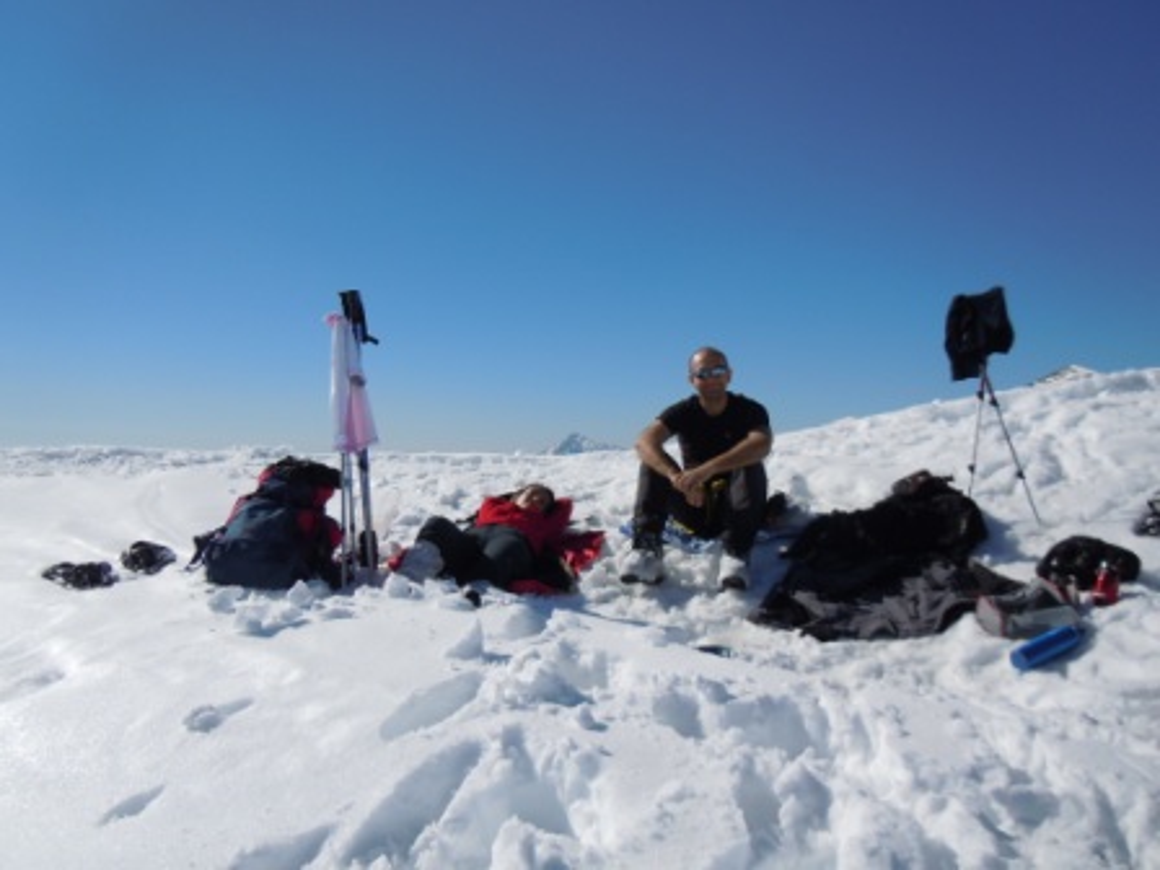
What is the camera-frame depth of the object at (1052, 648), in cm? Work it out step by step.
Edge pixels: (1011, 664), (1086, 631)
Real span across the line of sight ≈ 24.4 cm
Apparent span = √((1086 − 1011)² + (664 − 631)²) = 82 px
Focal length ≈ 1000 px
Depth = focal length × real span ÷ apparent span = 1000 × 24.4 ÷ 82 = 297.6 cm
